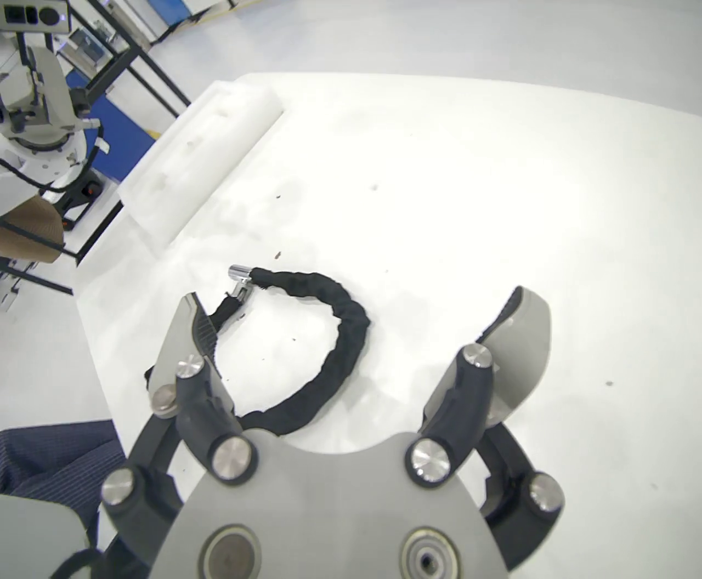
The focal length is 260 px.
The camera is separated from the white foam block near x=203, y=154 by 40.6 centimeters.
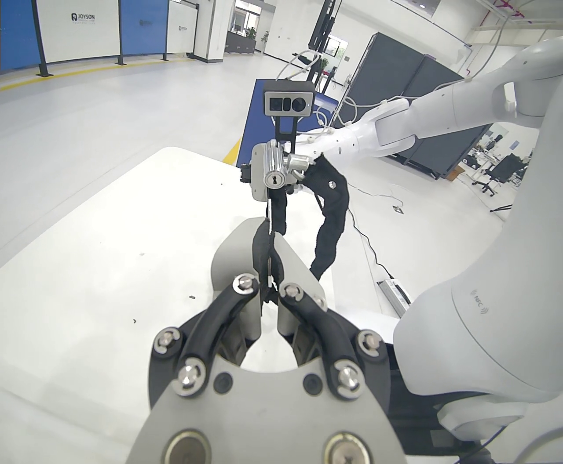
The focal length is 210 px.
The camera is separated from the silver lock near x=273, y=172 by 16.6 centimeters.
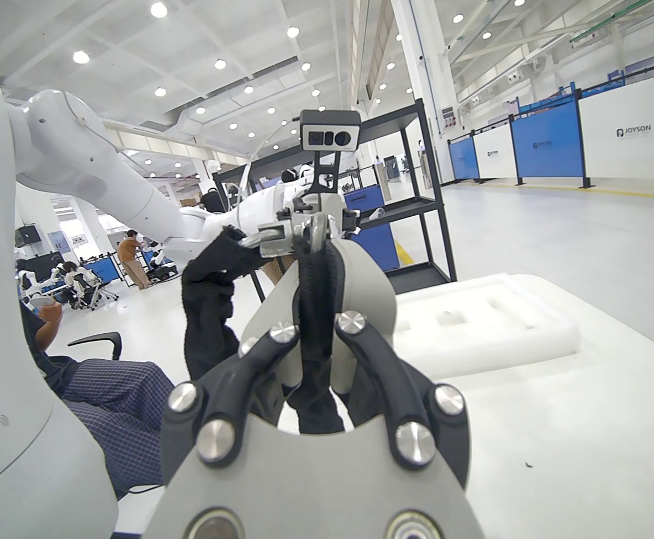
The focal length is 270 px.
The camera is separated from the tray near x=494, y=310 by 45.1 centimeters.
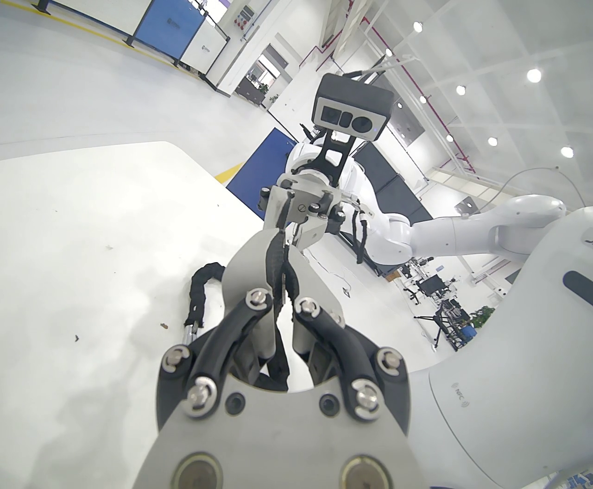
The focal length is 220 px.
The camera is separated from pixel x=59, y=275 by 23.4 centimeters.
